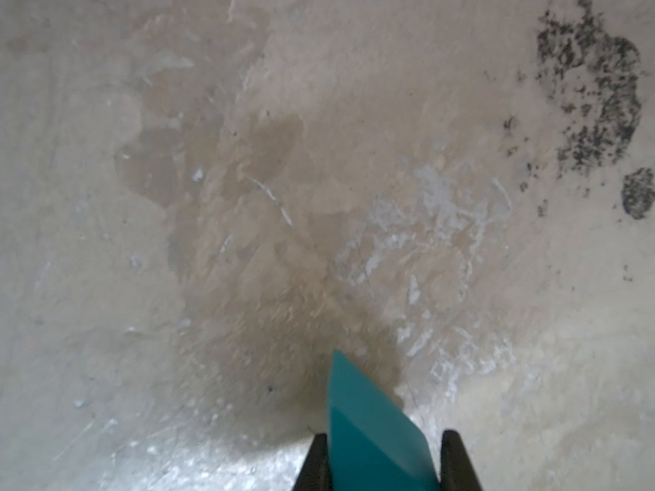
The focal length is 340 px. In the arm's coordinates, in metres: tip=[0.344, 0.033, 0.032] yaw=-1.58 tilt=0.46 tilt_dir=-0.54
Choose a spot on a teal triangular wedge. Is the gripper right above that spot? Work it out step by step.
Teal triangular wedge: pixel (366, 416)
Spot straight below the gripper: (374, 457)
Offset right in the picture ≈ -0.003 m
Offset up in the picture ≈ 0.014 m
Picture right, in the arm's axes = (cos(yaw), sin(yaw)) = (cos(-1.58), sin(-1.58)) = (-0.009, -1.000)
Picture up, in the arm's axes = (-sin(yaw), cos(yaw)) = (1.000, -0.009)
Move = offset right × picture right + offset up × picture up = -0.003 × (-0.009, -1.000) + 0.014 × (1.000, -0.009) = (0.014, 0.003) m
Target = tip + move = (0.344, 0.033) + (0.014, 0.003) = (0.358, 0.036) m
Length of the move = √(0.014² + 0.003²) = 0.014 m
Lined up (within 0.02 m)? 0.014 < 0.02, so yes
